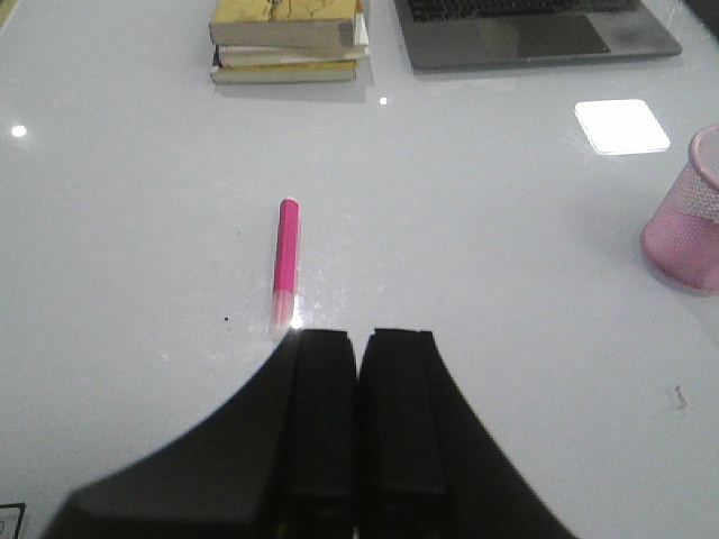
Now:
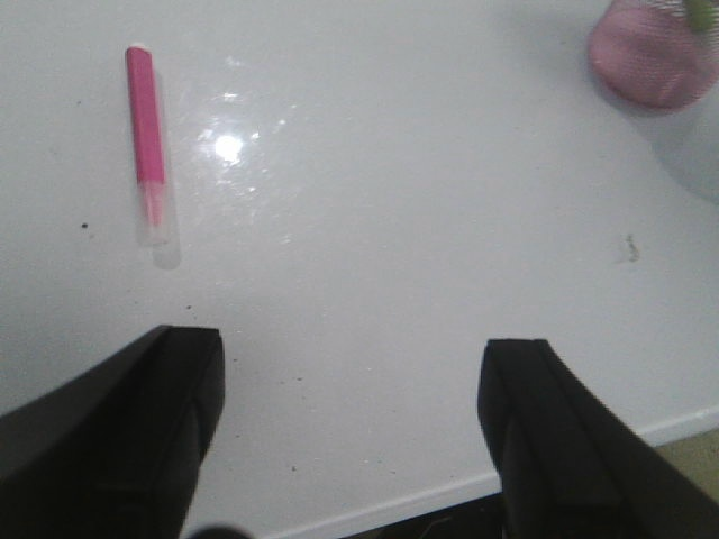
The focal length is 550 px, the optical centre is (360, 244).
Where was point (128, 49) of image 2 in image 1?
[284, 200]
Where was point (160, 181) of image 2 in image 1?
[290, 293]
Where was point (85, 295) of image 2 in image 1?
[217, 371]
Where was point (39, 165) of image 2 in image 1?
[202, 272]
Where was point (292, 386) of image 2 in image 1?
hidden
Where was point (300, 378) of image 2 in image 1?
hidden
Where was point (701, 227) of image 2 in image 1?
out of view
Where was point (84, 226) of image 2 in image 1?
[226, 319]
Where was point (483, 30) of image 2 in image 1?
[553, 217]
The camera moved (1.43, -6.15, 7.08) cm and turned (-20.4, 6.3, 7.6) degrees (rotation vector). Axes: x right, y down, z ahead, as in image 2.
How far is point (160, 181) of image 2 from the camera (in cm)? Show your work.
In image 1: (290, 293)
Lens distortion: small
Without the rotation = (290, 293) rotated by (20.4, -6.3, -7.6) degrees = (218, 107)
Disparity in y = 107 - 181 = -74 px
Pixels from centre = 107 - 244 = -137 px
Depth = (focal length · move down - pixels from centre · move ahead) / disparity = (550 · (-6.15) - (-137) · 7.08) / (-74) = (-3382.5 - (-969.96)) / (-74) = -2412.54 / (-74) = 32.6 cm
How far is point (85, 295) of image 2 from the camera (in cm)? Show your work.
In image 1: (217, 371)
Lens distortion: small
Without the rotation = (217, 371) rotated by (20.4, -6.3, -7.6) degrees = (160, 196)
Disparity in y = 196 - 295 = -99 px
Pixels from centre = 196 - 244 = -48 px
Depth = (focal length · move down - pixels from centre · move ahead) / disparity = (550 · (-6.15) - (-48) · 7.08) / (-99) = (-3382.5 - (-339.84)) / (-99) = -3042.66 / (-99) = 30.7 cm
